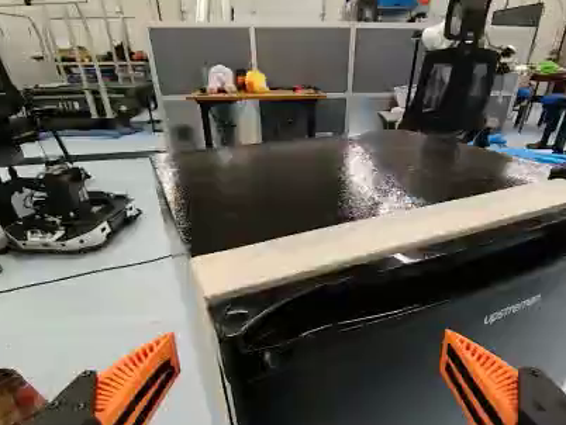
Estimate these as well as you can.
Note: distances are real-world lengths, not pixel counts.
### Now find how far the point at (470, 163) is from the point at (99, 173). A rough figure will do.
3537 millimetres.

### Now find how far the point at (223, 37) is from the point at (545, 223). A rough figure will do.
3101 millimetres.

### Now find how far the point at (216, 245) is from the point at (548, 147). A rough figure will do.
4336 millimetres.

### Which lies at a shorter distance from the camera: the point at (470, 163) or the point at (223, 37)?
The point at (470, 163).

### Distance of the point at (545, 223) from the lens? A rough figure will do.
253 millimetres.

### Range to the point at (216, 245)? A rough figure will do.
231 millimetres.

